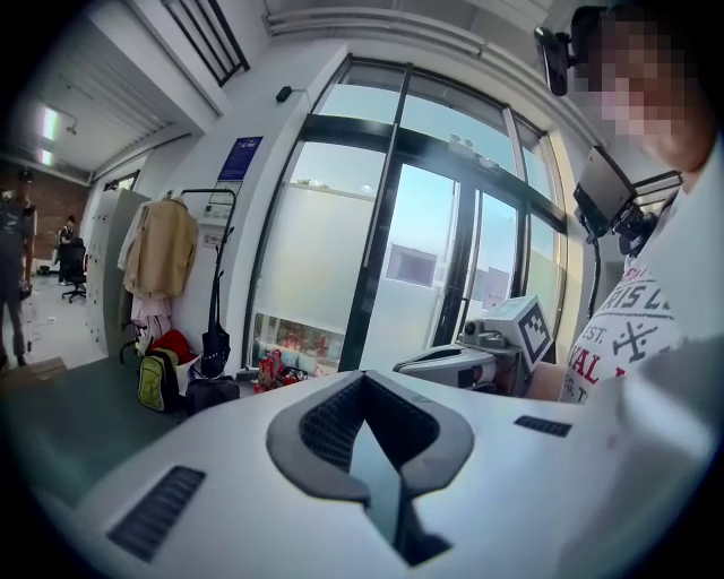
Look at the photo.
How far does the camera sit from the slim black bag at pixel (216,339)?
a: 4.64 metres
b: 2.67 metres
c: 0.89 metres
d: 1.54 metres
c: 0.89 metres
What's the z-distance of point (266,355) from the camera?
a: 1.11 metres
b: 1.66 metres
b: 1.66 metres
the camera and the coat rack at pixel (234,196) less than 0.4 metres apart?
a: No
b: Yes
a: No
